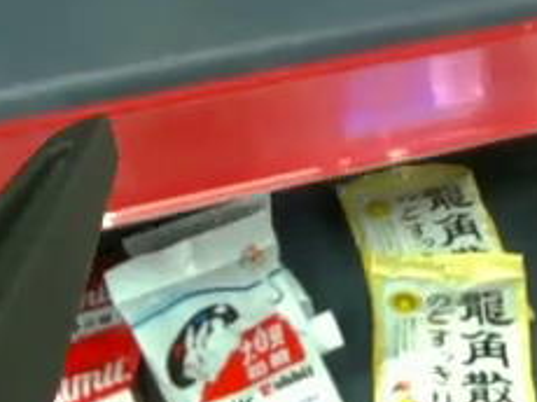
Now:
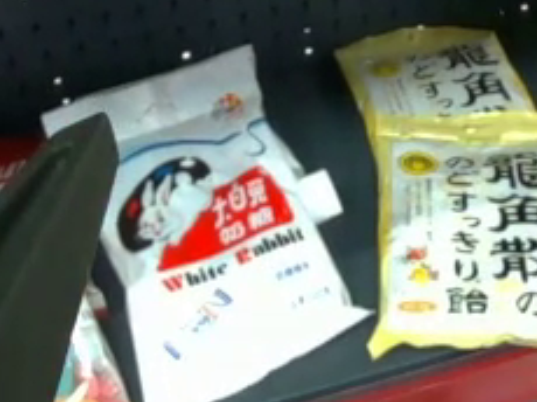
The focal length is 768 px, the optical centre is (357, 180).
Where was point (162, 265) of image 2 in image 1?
[203, 399]
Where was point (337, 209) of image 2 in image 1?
[339, 342]
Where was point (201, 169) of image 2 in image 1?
[231, 314]
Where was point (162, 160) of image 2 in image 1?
[199, 306]
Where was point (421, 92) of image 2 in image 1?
[408, 232]
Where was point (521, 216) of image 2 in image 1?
[487, 350]
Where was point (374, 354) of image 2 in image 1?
out of view
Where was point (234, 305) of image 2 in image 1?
out of view
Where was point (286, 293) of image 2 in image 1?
out of view
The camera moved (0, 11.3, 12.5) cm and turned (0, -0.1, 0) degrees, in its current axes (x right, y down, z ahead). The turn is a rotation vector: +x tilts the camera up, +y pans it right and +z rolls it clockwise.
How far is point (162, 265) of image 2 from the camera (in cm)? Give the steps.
In image 1: (203, 399)
Lens distortion: small
With the camera's turn undone = (203, 399) rotated by (0, 0.1, 0) degrees = (204, 399)
Shift in y = 399 - 265 = 134 px
Pixels from centre = 399 - 180 = 219 px
Depth = (focal length * move down - pixels from centre * move ahead) / shift = (768 * 11.3 - 219 * 12.5) / 134 = (8678.4 - 2737.5) / 134 = 5940.9 / 134 = 44.3 cm
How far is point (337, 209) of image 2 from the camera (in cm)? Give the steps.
In image 1: (339, 342)
Lens distortion: small
With the camera's turn undone = (339, 342) rotated by (0, 0.1, 0) degrees = (340, 342)
Shift in y = 342 - 209 = 133 px
Pixels from centre = 342 - 180 = 162 px
Depth = (focal length * move down - pixels from centre * move ahead) / shift = (768 * 11.3 - 162 * 12.5) / 133 = (8678.4 - 2025) / 133 = 6653.4 / 133 = 50.0 cm
